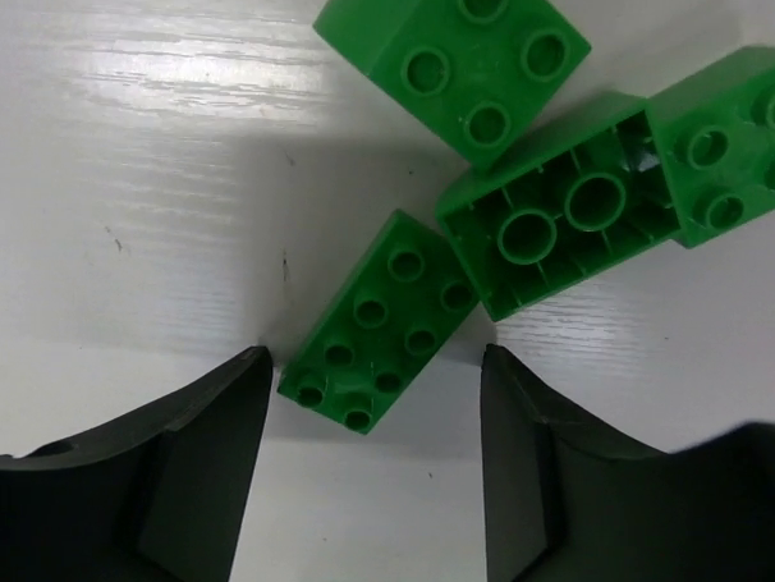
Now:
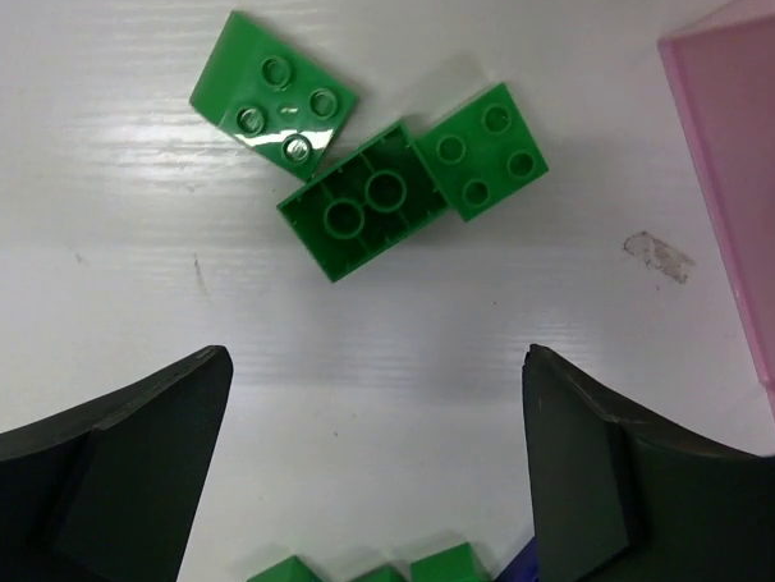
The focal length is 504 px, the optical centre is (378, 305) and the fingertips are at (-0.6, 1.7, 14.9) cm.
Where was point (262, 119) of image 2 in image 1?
[448, 73]
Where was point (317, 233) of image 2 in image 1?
[486, 254]
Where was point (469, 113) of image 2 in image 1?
[740, 95]
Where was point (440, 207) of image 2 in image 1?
[668, 231]
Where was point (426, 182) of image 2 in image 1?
[655, 192]
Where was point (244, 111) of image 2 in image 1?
[422, 58]
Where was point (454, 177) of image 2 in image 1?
[697, 187]
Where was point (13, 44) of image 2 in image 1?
out of view
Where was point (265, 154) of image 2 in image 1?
[434, 126]
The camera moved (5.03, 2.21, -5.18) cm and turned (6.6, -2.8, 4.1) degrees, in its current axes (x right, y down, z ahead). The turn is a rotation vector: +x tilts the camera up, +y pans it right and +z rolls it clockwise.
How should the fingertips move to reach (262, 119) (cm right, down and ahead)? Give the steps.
In image 1: (448, 73)
Lens distortion: small
Corrected for the turn = (448, 73) rotated by (-6.6, 2.8, -4.1) degrees = (455, 134)
Shift in x = 455 - 262 = 193 px
Pixels from centre = 455 - 378 = 77 px
Depth = (focal length × move right - pixels from centre × move ahead) / shift = (504 × 5.03 - 77 × (-5.18)) / 193 = (2535.12 - (-398.86)) / 193 = 2933.98 / 193 = 15.2 cm
Right of the camera = (x - centre x) × depth / focal length = (262 - 378) × 15.2 / 504 = -3.5 cm
Down from the camera = (y - centre y) × depth / focal length = (119 - 305) × 15.2 / 504 = -5.6 cm
From the fingertips = (right, down, depth) - fingertips = (-3.5, -5.6, 15.2) - (-0.6, 1.7, 14.9) = (-2.9, -7.3, 0.3) cm
Between the fingers? no
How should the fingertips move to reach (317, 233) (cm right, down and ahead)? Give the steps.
In image 1: (486, 254)
Lens distortion: small
Corrected for the turn = (486, 254) rotated by (-6.6, 2.8, -4.1) degrees = (509, 303)
Shift in x = 509 - 317 = 192 px
Pixels from centre = 509 - 378 = 131 px
Depth = (focal length × move right - pixels from centre × move ahead) / shift = (504 × 5.03 - 131 × (-5.18)) / 192 = (2535.12 - (-678.58)) / 192 = 3213.7 / 192 = 16.7 cm
Right of the camera = (x - centre x) × depth / focal length = (317 - 378) × 16.7 / 504 = -2.0 cm
Down from the camera = (y - centre y) × depth / focal length = (233 - 305) × 16.7 / 504 = -2.4 cm
From the fingertips = (right, down, depth) - fingertips = (-2.0, -2.4, 16.7) - (-0.6, 1.7, 14.9) = (-1.4, -4.1, 1.8) cm
Between the fingers? no
